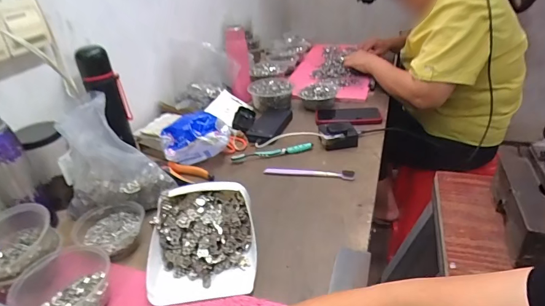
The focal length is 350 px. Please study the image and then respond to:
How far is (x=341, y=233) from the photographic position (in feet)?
1.866

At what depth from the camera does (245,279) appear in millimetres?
497

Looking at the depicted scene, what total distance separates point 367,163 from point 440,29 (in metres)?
0.448

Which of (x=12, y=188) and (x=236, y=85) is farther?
(x=236, y=85)

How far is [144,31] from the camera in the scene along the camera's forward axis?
0.960 meters

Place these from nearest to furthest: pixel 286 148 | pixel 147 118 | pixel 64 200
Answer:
pixel 64 200 < pixel 286 148 < pixel 147 118

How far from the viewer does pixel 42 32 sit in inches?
26.16

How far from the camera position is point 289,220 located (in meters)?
0.614

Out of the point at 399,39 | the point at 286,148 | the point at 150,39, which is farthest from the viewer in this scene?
the point at 399,39

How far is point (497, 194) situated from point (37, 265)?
0.738 metres

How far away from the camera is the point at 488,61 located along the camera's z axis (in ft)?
2.976

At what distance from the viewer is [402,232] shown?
1.361 meters

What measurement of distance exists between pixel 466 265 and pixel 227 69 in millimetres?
785

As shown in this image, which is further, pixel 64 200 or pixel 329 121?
pixel 329 121

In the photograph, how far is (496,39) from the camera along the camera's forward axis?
892 millimetres

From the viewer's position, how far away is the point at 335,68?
3.866 feet

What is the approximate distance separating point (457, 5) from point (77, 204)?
3.261 ft

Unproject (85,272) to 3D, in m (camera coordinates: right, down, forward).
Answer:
(-0.267, 0.171, 0.505)

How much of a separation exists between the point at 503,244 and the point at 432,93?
0.465m

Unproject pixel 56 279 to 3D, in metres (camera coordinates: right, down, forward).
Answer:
(-0.308, 0.181, 0.504)

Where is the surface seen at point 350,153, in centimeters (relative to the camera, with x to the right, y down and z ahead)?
(17.2, 0.1, 78.1)

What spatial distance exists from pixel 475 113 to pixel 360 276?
733 mm
